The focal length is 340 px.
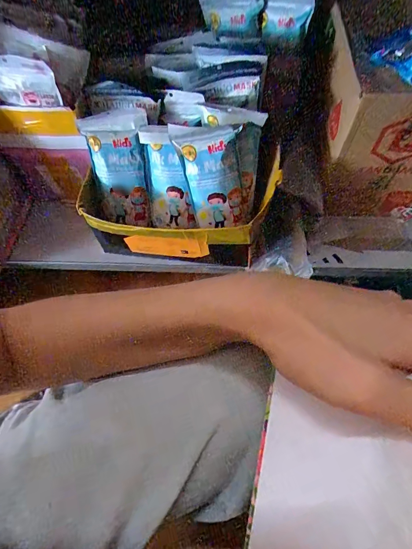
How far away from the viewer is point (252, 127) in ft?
1.642

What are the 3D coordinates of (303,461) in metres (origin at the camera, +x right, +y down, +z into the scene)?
(0.046, 0.088, 0.160)

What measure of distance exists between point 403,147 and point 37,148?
1.977ft

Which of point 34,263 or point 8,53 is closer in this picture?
point 8,53

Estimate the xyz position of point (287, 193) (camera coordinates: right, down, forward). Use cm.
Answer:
(13.9, -13.7, 57.6)

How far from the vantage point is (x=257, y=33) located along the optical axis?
0.577 meters

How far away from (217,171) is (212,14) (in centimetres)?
28.3

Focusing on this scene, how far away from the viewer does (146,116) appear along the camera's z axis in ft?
1.669

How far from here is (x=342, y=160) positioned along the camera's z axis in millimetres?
539

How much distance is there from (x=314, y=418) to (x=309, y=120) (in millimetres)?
494

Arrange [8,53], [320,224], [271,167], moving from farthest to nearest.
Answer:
[320,224]
[271,167]
[8,53]

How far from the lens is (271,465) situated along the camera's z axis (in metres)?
0.166

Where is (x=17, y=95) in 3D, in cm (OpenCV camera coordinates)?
(-27.2, -25.8, 48.9)

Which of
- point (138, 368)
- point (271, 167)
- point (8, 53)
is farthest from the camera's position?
point (271, 167)

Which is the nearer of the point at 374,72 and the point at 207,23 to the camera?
the point at 374,72

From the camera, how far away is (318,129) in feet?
1.762

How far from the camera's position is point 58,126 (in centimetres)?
53.5

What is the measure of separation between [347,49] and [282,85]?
0.333ft

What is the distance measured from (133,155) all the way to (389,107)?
37.7 cm

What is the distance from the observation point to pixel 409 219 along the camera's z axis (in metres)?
0.650

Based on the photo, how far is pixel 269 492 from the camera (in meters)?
0.163

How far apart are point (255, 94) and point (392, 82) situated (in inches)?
7.21
